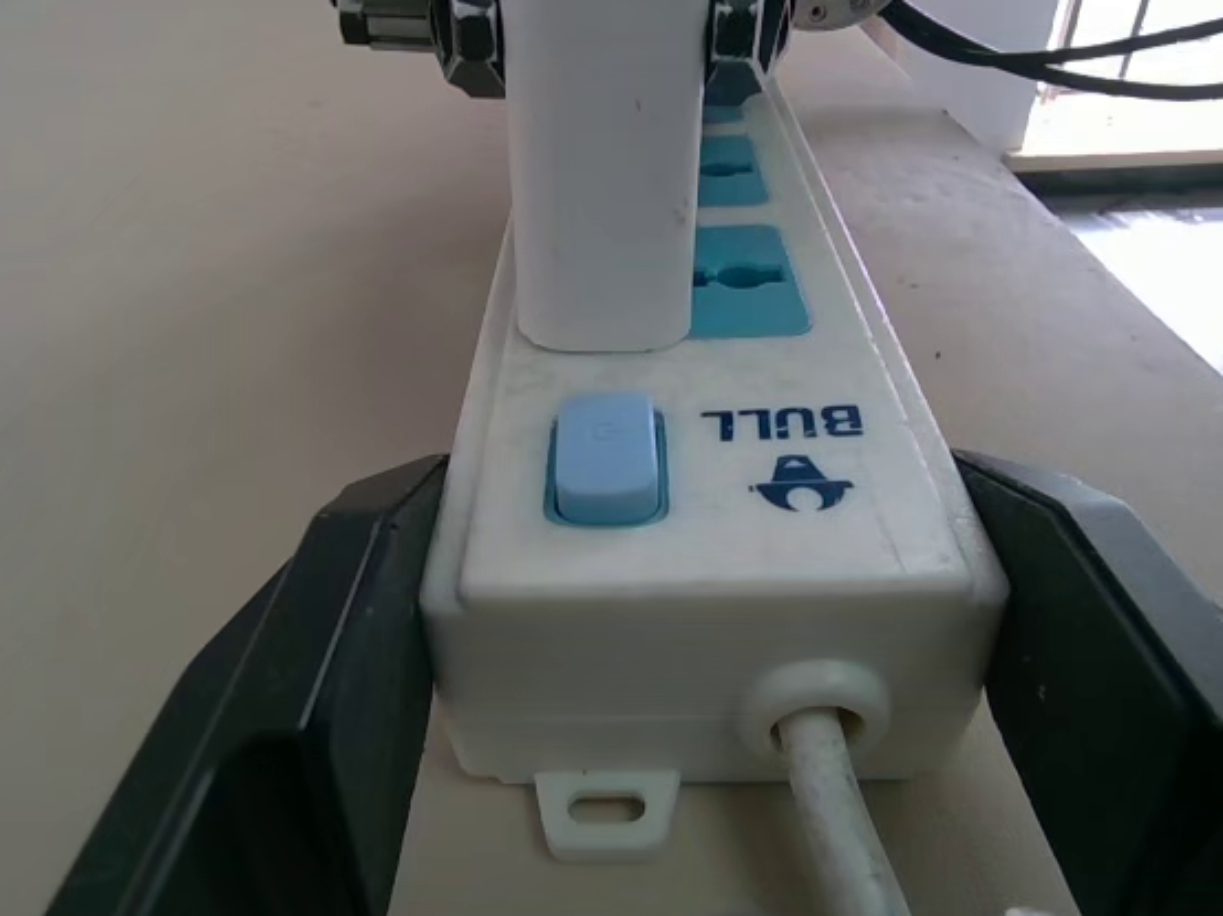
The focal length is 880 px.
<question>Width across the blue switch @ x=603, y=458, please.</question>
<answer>1.2 centimetres</answer>
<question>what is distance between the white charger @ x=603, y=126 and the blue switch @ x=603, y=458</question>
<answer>3.6 centimetres</answer>
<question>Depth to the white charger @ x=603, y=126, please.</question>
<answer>9.4 centimetres</answer>
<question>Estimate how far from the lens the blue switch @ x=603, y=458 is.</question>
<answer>9.2 centimetres</answer>
